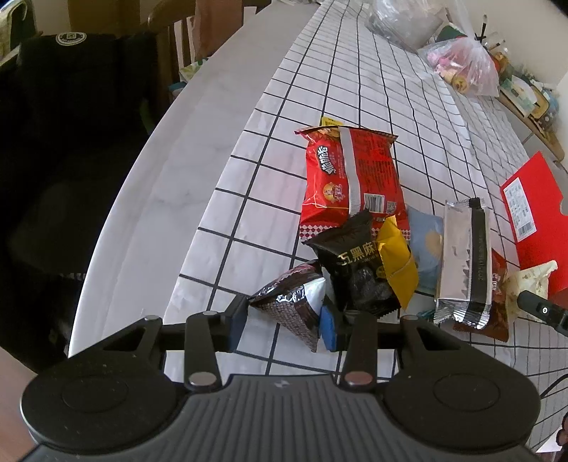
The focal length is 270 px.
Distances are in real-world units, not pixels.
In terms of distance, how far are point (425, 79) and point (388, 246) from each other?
1.622 feet

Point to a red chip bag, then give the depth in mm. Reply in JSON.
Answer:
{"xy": [351, 177], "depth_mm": 193}

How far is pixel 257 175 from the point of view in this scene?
8.71 inches

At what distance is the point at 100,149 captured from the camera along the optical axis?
1.381 feet

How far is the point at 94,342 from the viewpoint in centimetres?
13.5

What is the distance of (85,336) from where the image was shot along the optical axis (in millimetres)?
134

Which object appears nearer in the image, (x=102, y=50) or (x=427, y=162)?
(x=427, y=162)

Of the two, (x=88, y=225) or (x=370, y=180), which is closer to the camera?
(x=370, y=180)

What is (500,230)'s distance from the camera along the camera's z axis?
0.902ft

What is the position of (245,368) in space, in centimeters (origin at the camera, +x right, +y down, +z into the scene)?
(-2.3, 8.3, 15.2)

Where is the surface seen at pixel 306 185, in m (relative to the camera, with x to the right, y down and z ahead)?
(0.022, -0.044, 0.227)

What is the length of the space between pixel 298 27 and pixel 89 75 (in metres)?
0.436

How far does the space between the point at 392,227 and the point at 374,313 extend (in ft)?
0.214

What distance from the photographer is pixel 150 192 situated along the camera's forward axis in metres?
0.193

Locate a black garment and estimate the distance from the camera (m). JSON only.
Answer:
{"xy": [71, 106], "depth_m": 0.342}

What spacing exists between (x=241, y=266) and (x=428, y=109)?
419 mm

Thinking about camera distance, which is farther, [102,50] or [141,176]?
[102,50]

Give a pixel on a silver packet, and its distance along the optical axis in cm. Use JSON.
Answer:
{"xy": [463, 263], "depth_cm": 17.2}

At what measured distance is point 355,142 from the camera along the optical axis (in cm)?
20.3

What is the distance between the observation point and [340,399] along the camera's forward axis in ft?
0.170

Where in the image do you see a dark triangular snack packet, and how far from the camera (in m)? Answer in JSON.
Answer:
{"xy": [292, 302], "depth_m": 0.132}
